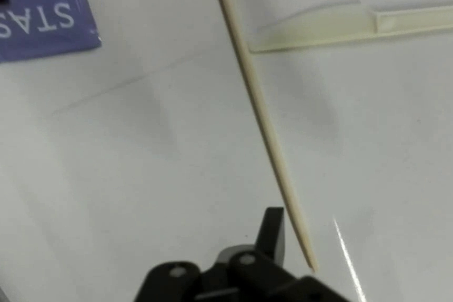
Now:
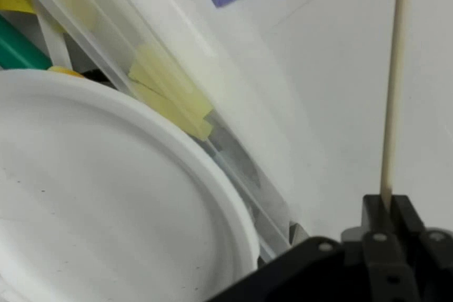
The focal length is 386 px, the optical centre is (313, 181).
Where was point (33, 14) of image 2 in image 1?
out of view
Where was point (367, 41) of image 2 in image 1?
[195, 153]
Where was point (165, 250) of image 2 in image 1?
out of view
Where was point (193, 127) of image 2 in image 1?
out of view
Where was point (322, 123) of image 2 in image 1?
[120, 250]
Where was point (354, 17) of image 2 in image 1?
[180, 119]
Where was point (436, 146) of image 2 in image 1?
hidden
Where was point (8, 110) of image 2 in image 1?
out of view
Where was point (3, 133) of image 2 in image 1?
out of view
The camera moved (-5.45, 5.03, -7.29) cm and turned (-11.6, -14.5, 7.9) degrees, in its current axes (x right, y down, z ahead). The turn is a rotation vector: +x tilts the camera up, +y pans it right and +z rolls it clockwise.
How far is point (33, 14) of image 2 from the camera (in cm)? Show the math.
Same point in image 1: out of view, so can't triangulate
Estimated depth: about 27.3 cm
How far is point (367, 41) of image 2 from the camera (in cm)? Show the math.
Same point in image 1: (195, 153)
Lens distortion: small
Without the rotation = (195, 153) rotated by (11.6, 14.5, -7.9) degrees = (286, 85)
Disparity in x = 286 - 367 = -81 px
Pixels from centre = 286 - 313 = -27 px
Depth = (focal length * move right - pixels from centre * move ahead) / disparity = (386 * (-5.45) - (-27) * (-7.29)) / (-81) = (-2103.7 - 196.83) / (-81) = -2300.53 / (-81) = 28.4 cm
